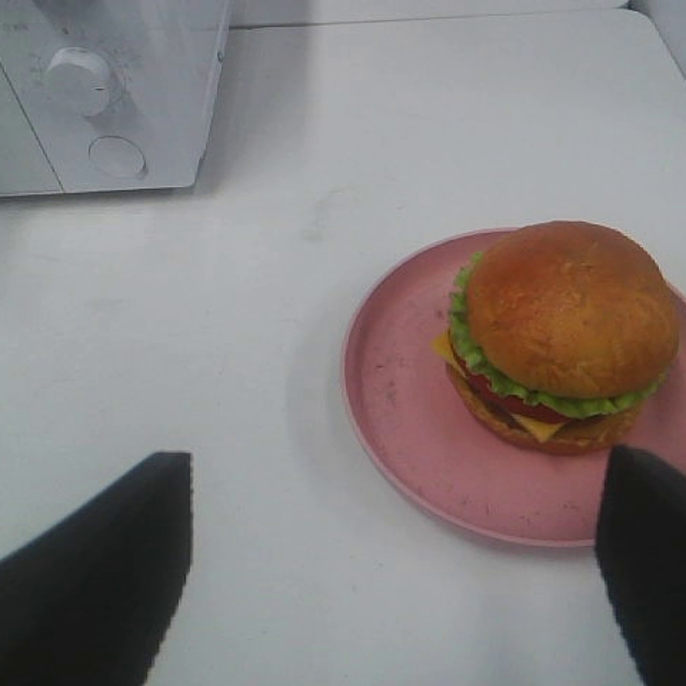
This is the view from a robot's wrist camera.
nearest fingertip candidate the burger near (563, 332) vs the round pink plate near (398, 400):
The burger.
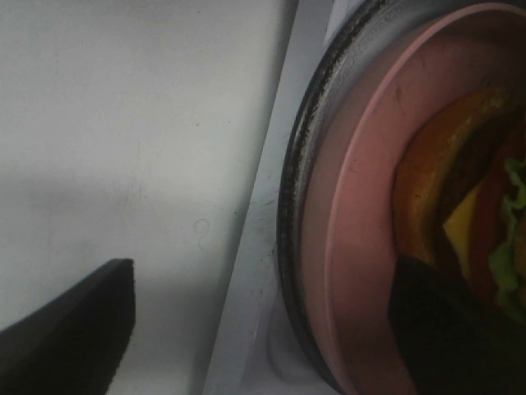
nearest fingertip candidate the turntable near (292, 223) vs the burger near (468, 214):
The turntable.
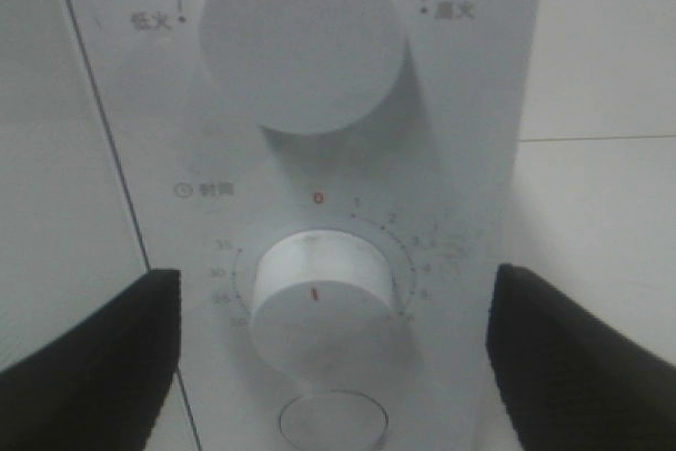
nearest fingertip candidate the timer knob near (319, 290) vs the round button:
The timer knob.
